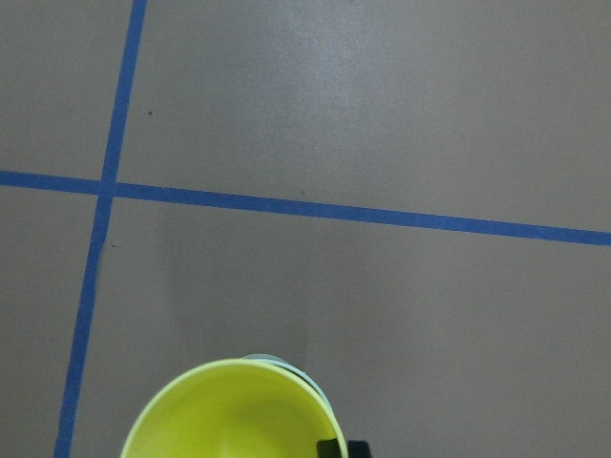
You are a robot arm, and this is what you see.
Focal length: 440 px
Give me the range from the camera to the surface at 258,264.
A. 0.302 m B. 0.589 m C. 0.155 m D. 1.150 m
A
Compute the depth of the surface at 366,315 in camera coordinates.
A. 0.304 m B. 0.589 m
A
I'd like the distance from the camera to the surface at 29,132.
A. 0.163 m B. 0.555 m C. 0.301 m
C
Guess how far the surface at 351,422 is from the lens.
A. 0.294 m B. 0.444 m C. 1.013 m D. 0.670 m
A
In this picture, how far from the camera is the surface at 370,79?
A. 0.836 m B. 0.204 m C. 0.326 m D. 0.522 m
C
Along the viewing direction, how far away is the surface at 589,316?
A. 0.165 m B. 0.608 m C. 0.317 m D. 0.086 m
C
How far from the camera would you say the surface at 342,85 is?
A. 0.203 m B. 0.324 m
B
